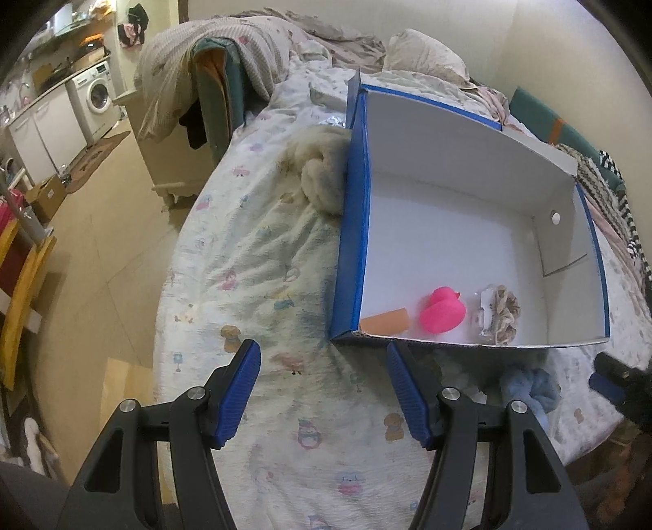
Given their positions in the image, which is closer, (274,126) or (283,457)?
(283,457)

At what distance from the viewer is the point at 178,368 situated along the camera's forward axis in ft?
0.632

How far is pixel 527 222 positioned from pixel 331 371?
1.267 feet

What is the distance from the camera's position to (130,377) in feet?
1.495

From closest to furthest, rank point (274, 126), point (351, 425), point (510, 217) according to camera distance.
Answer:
point (351, 425), point (510, 217), point (274, 126)

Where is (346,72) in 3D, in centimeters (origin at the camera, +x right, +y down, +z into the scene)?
(9.1, -80.0, 74.0)

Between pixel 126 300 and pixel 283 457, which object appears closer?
pixel 283 457

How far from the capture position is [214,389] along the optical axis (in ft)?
0.256

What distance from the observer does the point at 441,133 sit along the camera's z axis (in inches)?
8.85

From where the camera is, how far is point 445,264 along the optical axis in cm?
27.5

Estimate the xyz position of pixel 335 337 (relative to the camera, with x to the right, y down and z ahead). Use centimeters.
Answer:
(1.0, 5.0, 20.3)

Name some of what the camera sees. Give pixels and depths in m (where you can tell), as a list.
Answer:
- cream fluffy plush (324,179): 0.281 m
- pale printed bedspread (261,261): 0.274 m
- orange foam block (385,322): 0.243 m
- bright pink rubber duck (443,311): 0.223 m
- beige lace scrunchie (503,312)
- light blue fluffy plush (530,389)

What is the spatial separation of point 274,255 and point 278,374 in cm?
13.2

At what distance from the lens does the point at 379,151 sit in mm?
271

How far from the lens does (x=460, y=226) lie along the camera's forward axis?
294mm

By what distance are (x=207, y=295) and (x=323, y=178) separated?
0.187 meters

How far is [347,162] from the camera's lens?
0.914 feet

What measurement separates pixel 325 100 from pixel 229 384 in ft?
2.032
